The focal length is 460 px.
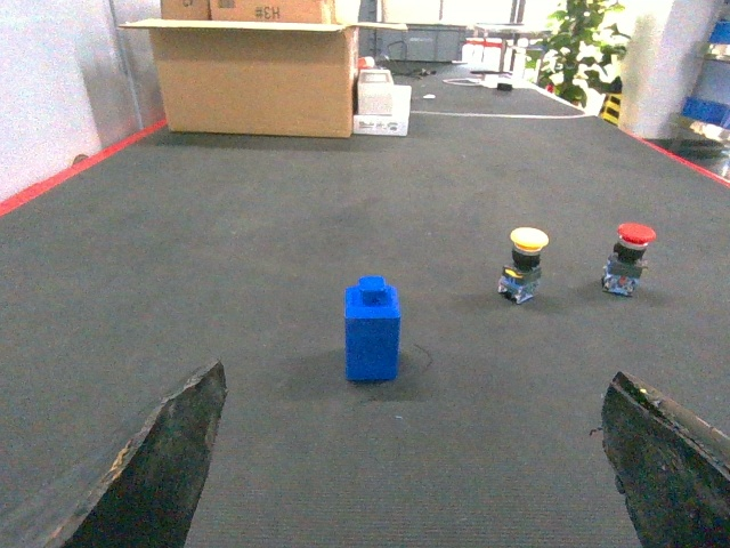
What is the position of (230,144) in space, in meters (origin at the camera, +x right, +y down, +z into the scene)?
(-0.335, -0.328, 1.067)

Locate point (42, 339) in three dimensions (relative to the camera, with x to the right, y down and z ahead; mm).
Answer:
(-325, 53, 448)

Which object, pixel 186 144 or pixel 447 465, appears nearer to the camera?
pixel 447 465

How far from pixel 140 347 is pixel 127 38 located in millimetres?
1018

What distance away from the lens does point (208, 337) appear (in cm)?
45.5

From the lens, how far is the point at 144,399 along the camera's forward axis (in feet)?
1.260

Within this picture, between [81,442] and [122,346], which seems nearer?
[81,442]

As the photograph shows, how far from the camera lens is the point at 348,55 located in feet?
3.415

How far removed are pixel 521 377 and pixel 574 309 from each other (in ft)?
0.454

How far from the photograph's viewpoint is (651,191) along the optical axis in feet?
2.873

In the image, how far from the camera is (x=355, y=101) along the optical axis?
1182mm

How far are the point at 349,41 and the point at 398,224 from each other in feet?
1.887

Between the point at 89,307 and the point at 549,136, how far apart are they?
115.0 centimetres

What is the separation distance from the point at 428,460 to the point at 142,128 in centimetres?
118.9

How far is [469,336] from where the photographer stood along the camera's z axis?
0.465m

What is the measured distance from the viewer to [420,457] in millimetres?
341

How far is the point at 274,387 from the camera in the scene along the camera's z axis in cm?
39.8

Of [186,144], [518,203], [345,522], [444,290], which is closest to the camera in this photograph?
[345,522]

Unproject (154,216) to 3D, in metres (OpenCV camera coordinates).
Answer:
(-0.341, -0.107, 0.710)

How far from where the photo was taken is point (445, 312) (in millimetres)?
500

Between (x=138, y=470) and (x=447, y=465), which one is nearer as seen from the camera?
(x=138, y=470)

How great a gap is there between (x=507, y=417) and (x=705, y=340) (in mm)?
253

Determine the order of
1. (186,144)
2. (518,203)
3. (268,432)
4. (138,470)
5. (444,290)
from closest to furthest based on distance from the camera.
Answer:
(138,470), (268,432), (444,290), (518,203), (186,144)
